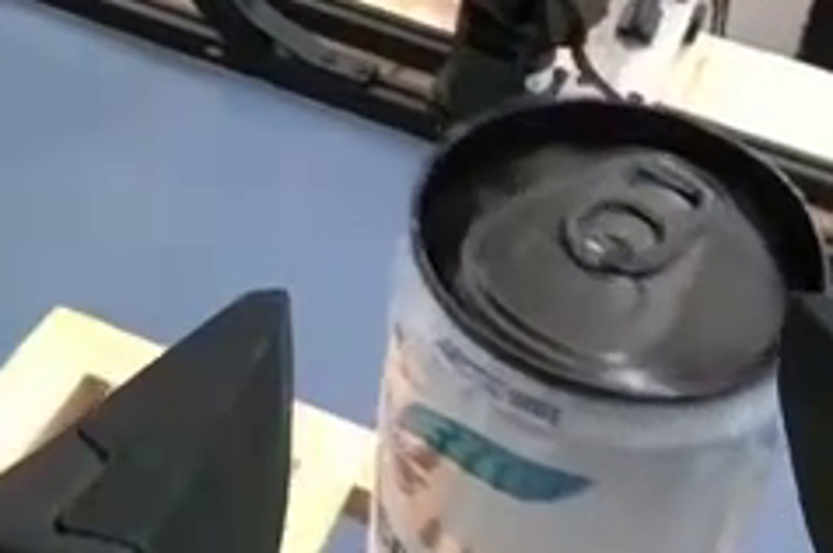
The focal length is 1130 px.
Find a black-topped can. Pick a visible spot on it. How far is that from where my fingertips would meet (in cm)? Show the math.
Where the fingertips would meet: at (567, 343), depth ≈ 10.9 cm
Black-topped can: at (617, 246), depth ≈ 14.3 cm
Forward = object depth − fingertip depth = 14.3 − 10.9 = 3.4 cm
Right of the fingertips ≈ 1.0 cm
Down from the fingertips ≈ -0.6 cm
Total distance = √(forward² + right² + down²) = √(3.4² + 1.0² + (-0.6)²) = 3.6 cm
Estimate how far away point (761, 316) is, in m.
0.137
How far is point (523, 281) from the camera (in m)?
0.138
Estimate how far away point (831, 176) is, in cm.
61.3
